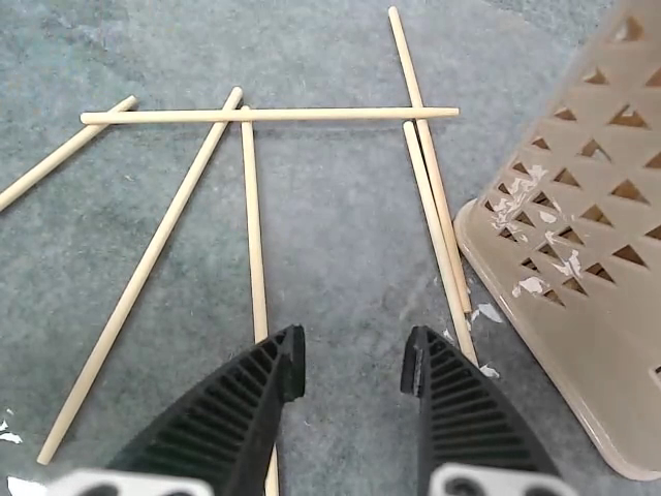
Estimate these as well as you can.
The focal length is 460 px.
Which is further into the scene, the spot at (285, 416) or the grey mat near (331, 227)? grey mat near (331, 227)
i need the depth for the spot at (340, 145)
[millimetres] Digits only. 246
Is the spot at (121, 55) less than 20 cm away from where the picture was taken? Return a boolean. false
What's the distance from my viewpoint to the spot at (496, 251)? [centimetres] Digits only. 21.4
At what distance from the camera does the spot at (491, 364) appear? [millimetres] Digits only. 213
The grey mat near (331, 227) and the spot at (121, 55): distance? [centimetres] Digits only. 14.8
